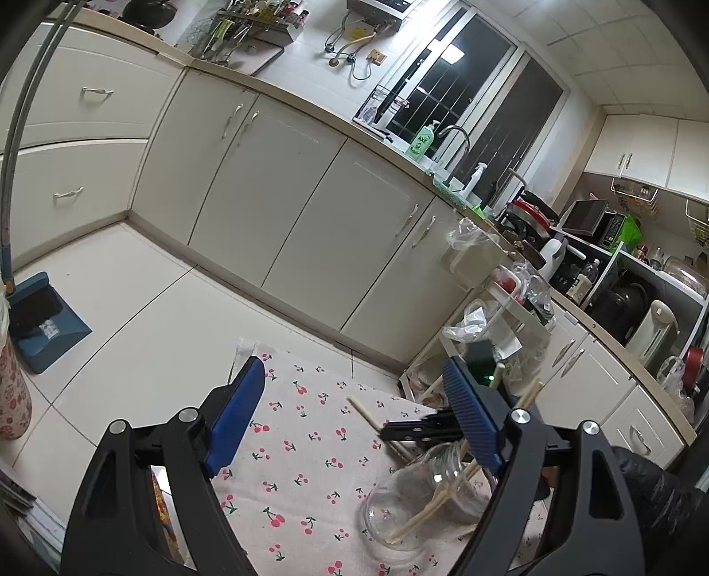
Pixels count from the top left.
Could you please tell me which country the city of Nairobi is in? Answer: Nairobi is in Kenya.
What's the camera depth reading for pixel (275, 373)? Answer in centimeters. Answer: 27.9
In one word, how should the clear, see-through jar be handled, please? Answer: Gently
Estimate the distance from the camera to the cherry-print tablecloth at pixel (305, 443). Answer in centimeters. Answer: 22.6
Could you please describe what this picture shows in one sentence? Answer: A gripper reaches over a cherry-print cloth holding a clear jar and wooden sticks, in a kitchen with white cabinets and a cluttered counter.
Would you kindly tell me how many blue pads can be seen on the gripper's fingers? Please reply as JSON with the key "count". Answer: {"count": 2}
